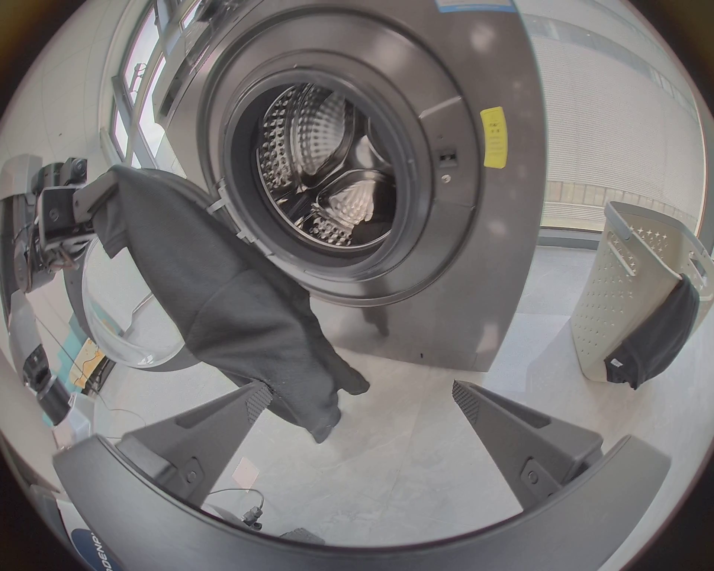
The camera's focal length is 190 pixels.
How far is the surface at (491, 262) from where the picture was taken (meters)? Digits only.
0.204
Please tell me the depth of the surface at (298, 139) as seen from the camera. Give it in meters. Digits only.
0.467
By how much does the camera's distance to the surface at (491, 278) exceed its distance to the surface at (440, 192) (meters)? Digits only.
0.035
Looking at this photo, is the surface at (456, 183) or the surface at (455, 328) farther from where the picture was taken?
surface at (455, 328)
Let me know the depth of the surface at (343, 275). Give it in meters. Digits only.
0.340
